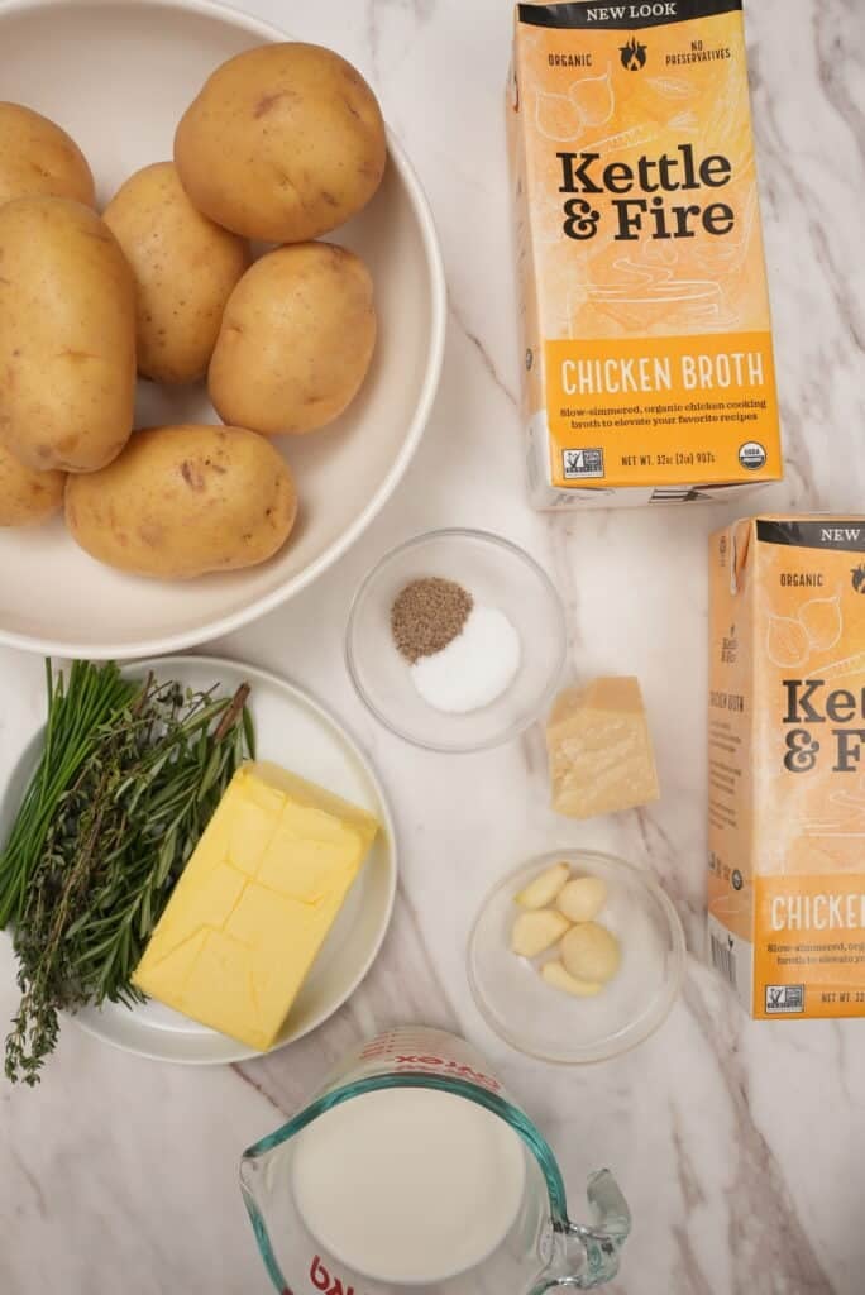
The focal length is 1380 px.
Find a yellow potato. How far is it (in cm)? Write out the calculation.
Position in the image: (185, 503)
Edges: (66, 517), (294, 491)
Apparent size = √((294 - 66)² + (517 - 491)²) = 229 px
Actual size ≈ 8.7 cm
Distance from the camera = focal length × actual size / apparent size = 1380 × 8.7 / 229 = 52.4 cm
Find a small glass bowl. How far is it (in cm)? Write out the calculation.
Position in the image: (488, 587)
Edges: (377, 716), (535, 563)
Apparent size = √((535 - 377)² + (716 - 563)²) = 220 px
Actual size ≈ 10.1 cm
Distance from the camera = focal length × actual size / apparent size = 1380 × 10.1 / 220 = 63.4 cm
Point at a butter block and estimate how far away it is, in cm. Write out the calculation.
Position in the image: (257, 904)
Edges: (197, 1018), (314, 785)
Apparent size = √((314 - 197)² + (1018 - 785)²) = 261 px
Actual size ≈ 11.0 cm
Distance from the camera = focal length × actual size / apparent size = 1380 × 11.0 / 261 = 58.2 cm
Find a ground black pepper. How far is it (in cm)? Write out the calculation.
Position in the image: (429, 615)
Edges: (398, 650), (457, 584)
Apparent size = √((457 - 398)² + (650 - 584)²) = 89 px
Actual size ≈ 4.0 cm
Distance from the camera = focal length × actual size / apparent size = 1380 × 4.0 / 89 = 62.0 cm
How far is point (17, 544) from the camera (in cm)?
56.5
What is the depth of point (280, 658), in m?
0.628
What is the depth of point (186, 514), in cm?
52.0
